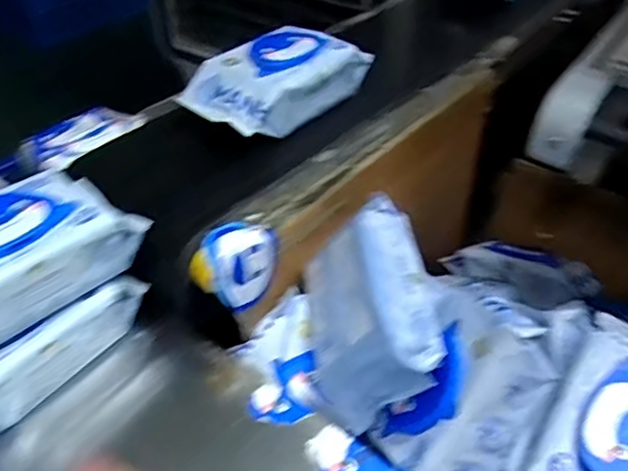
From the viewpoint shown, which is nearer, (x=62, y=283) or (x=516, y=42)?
(x=62, y=283)

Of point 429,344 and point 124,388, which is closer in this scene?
point 429,344

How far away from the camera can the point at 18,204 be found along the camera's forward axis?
1.620 feet

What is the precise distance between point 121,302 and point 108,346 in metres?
0.044

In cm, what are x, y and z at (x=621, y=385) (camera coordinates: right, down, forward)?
(25.8, 12.6, 49.6)

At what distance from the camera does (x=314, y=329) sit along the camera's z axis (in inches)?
23.01

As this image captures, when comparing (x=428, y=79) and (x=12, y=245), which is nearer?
(x=12, y=245)

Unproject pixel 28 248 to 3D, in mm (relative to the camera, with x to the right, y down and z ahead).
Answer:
(-229, 10, 474)

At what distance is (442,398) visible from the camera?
498 mm

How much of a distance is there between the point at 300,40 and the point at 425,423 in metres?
0.450

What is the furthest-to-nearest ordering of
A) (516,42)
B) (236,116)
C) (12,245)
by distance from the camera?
(516,42) > (236,116) > (12,245)

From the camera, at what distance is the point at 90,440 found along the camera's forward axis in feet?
2.006

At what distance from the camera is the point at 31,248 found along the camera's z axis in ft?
1.558

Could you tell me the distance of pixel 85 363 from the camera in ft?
1.791

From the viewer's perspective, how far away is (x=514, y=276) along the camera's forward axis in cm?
89.4

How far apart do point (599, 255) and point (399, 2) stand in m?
0.660

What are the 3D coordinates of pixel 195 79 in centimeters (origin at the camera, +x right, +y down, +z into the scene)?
(-13.5, -17.9, 67.7)

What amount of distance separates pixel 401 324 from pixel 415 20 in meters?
0.917

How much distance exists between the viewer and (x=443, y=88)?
31.62 inches

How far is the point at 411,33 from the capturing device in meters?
1.259

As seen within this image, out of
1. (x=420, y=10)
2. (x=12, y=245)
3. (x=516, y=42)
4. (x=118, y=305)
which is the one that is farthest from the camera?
(x=420, y=10)

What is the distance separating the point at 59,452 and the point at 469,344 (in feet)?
1.364

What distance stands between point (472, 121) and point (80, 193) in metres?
0.575
